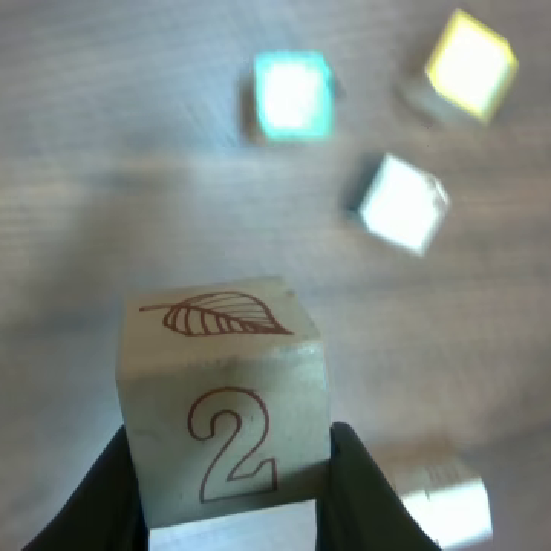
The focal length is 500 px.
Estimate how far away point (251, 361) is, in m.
0.07
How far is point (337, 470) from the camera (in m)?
0.08
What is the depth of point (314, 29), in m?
0.23
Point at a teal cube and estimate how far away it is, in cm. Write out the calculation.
Location: (294, 77)
Opposite edges: (294, 52), (294, 140)
Size in the image = 140 - 52 = 88 px
True size ≈ 3.4 cm
Depth = focal length × true size / size in the image = 500 × 3.4 / 88 = 19.3 cm
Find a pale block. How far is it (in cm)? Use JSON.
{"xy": [222, 372], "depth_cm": 7.3}
